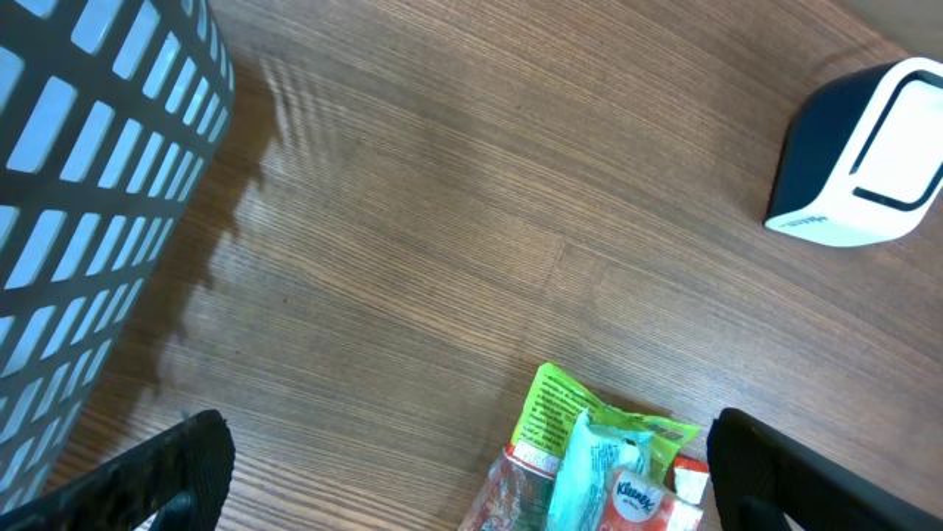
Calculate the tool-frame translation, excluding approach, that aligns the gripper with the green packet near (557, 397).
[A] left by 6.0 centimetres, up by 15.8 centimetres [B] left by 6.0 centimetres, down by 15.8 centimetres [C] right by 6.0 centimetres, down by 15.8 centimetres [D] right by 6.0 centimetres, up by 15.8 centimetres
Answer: [C] right by 6.0 centimetres, down by 15.8 centimetres
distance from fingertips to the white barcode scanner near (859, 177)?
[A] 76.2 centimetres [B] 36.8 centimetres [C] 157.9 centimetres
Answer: [B] 36.8 centimetres
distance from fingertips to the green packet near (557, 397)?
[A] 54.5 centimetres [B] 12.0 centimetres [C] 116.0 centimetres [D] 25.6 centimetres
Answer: [D] 25.6 centimetres
